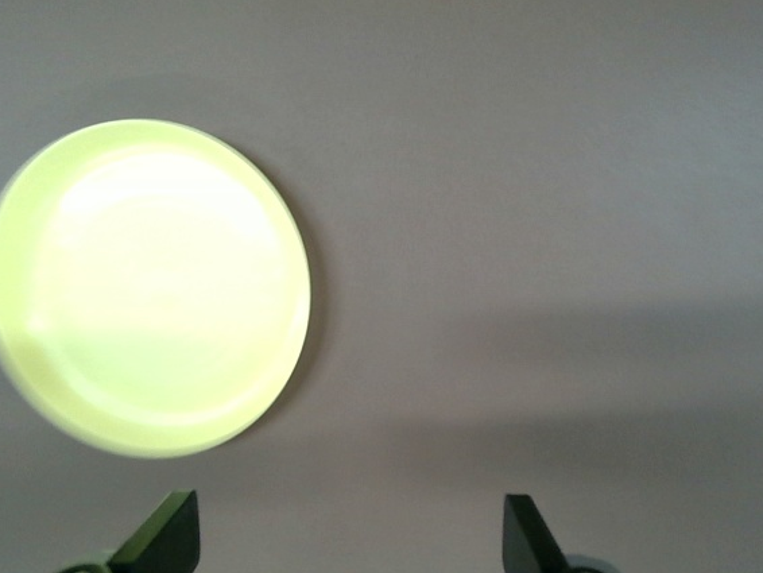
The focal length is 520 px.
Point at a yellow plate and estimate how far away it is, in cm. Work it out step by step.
Pixel: (143, 278)
Edges: (144, 120), (144, 456)
Size in the image = 456 - 120 = 336 px
True size ≈ 18.8 cm
Distance = focal length × true size / size in the image = 520 × 18.8 / 336 = 29.1 cm
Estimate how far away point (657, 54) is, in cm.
27.4
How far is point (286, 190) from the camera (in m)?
0.29
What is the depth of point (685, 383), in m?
0.29
